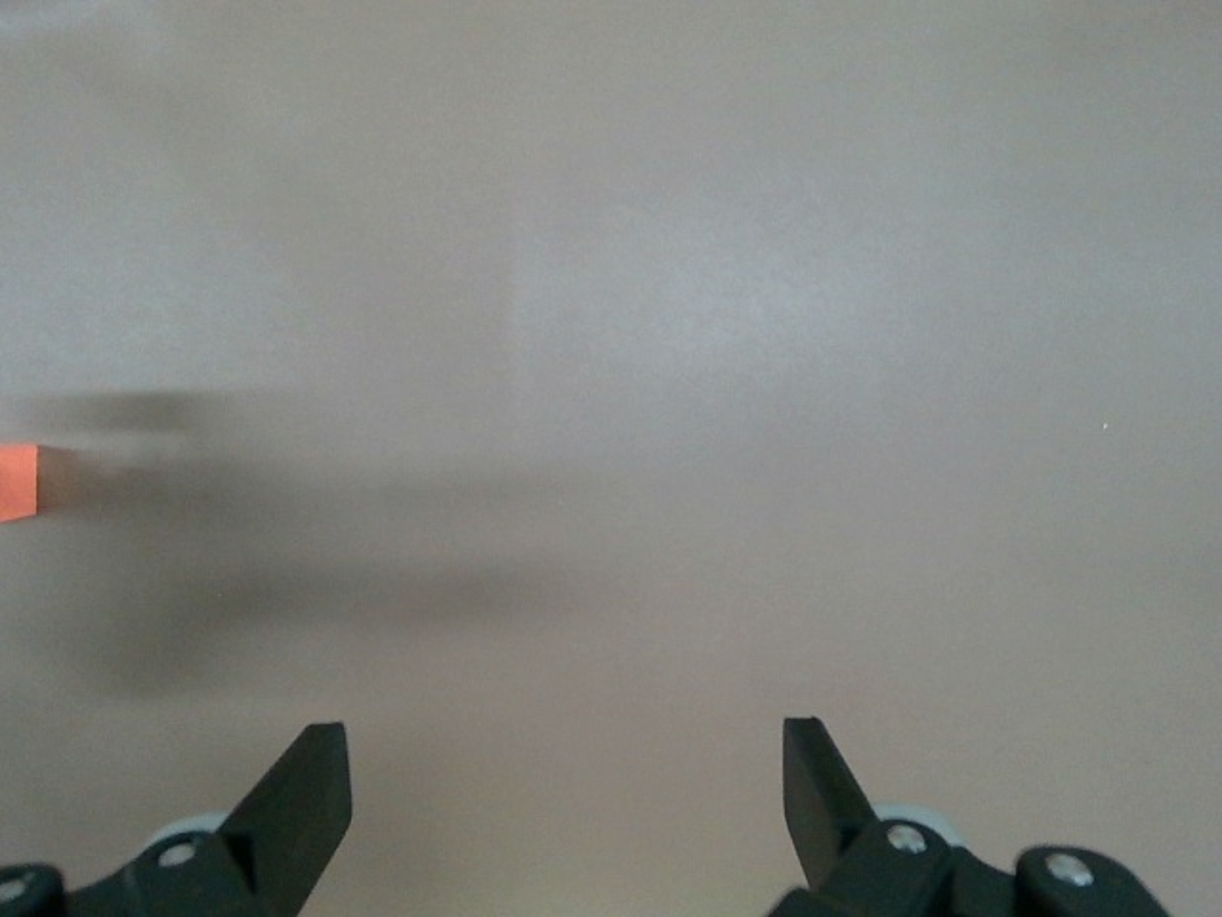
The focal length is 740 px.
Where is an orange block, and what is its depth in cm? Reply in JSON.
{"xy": [20, 459], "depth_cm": 60.6}
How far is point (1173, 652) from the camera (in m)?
0.641
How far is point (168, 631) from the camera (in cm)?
63.6
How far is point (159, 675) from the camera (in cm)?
64.0
